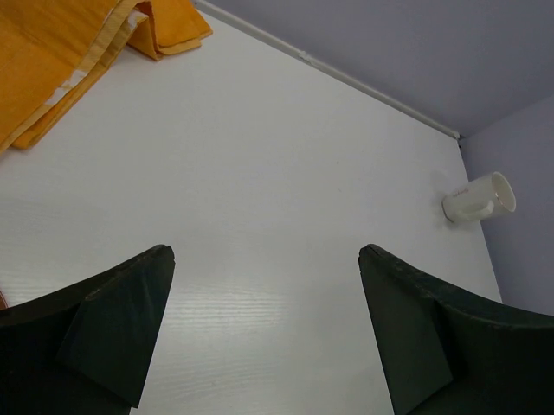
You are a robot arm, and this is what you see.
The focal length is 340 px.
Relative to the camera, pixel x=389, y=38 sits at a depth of 0.605 m.
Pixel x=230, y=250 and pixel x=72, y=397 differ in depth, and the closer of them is pixel x=72, y=397.
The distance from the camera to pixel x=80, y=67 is 0.358 m.
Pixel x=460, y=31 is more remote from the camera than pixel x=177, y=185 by 0.209 m.
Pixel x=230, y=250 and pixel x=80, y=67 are 0.256 m apart.
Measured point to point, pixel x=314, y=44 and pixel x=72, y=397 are 0.648 m apart.
